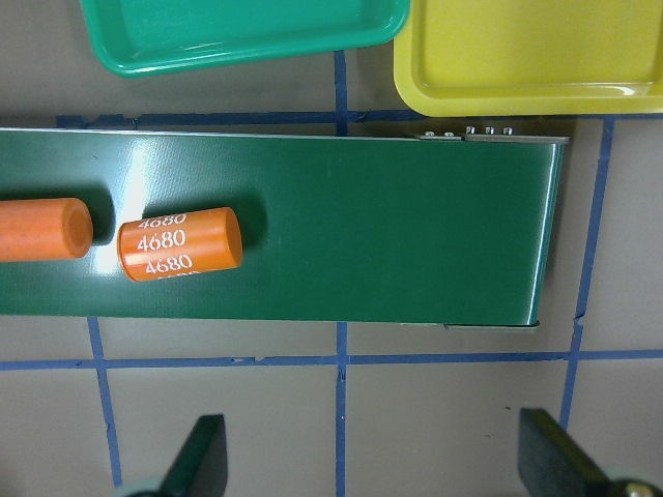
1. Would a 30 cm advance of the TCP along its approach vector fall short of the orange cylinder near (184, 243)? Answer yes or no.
No
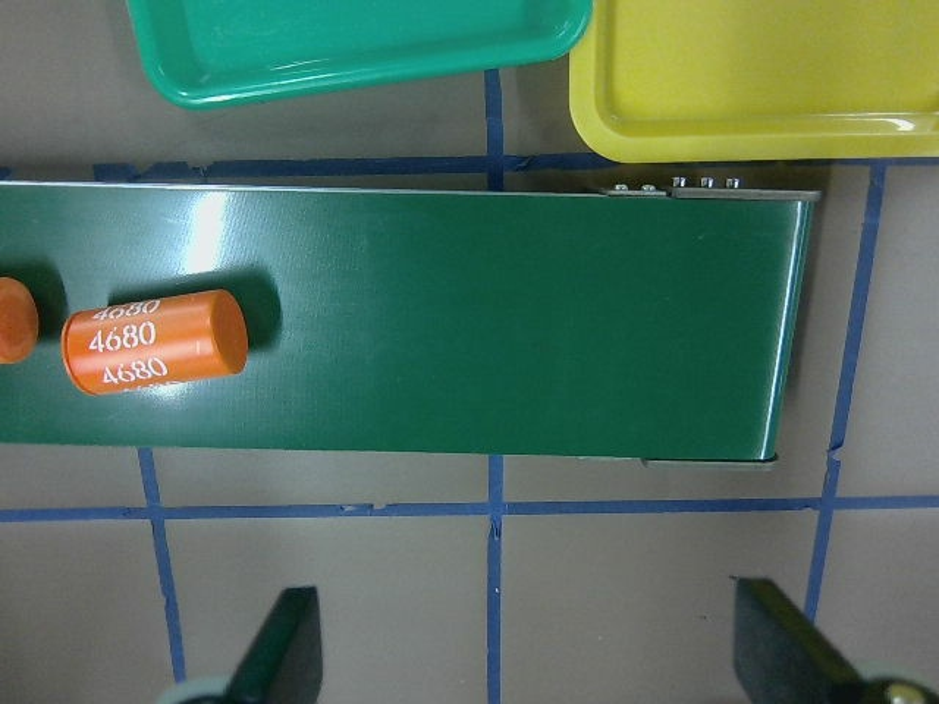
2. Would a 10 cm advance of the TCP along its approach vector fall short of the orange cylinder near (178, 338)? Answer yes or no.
Yes
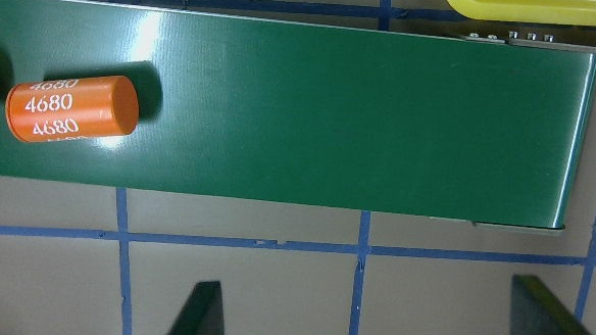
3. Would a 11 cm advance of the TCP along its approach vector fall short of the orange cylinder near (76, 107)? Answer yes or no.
Yes
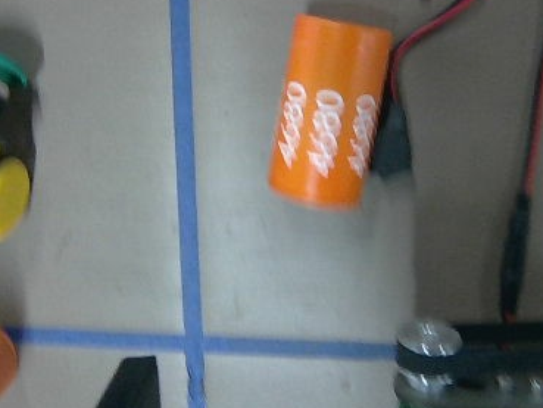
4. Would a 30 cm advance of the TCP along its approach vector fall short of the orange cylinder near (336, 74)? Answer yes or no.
No
